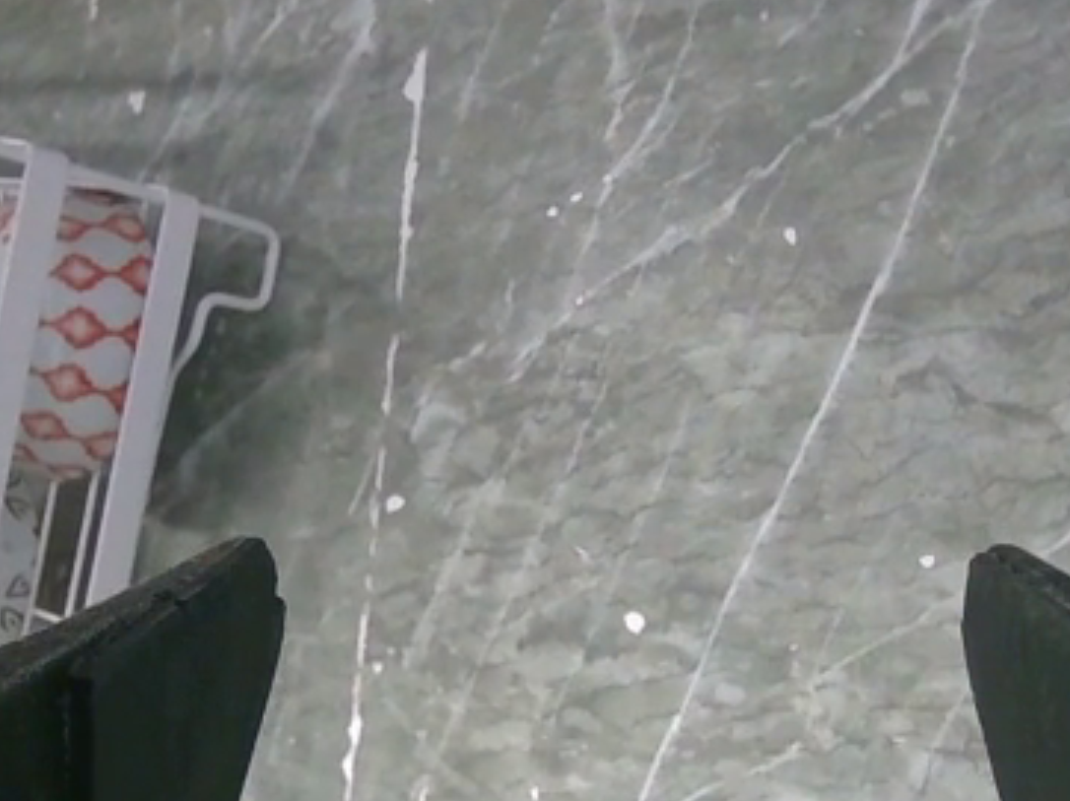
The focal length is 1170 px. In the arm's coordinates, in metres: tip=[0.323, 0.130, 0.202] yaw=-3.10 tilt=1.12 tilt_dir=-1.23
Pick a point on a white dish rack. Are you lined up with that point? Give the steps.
White dish rack: at (33, 172)
Where the gripper would land, going straight down: (1027, 583)
Offset right in the picture ≈ -0.298 m
Offset up in the picture ≈ 0.136 m
Picture right, in the arm's axes = (cos(yaw), sin(yaw)) = (cos(-3.10), sin(-3.10)) = (-0.999, -0.042)
Picture up, in the arm's axes = (-sin(yaw), cos(yaw)) = (0.042, -0.999)
Move = offset right * picture right + offset up * picture up = -0.298 * (-0.999, -0.042) + 0.136 * (0.042, -0.999) = (0.303, -0.123) m
New position = tip + move = (0.323, 0.130) + (0.303, -0.123) = (0.626, 0.007) m
Distance to move = sqrt(0.303^2 + (-0.123)^2) = 0.327 m
Lined up (within 0.02 m)? 0.327 >= 0.02, so no
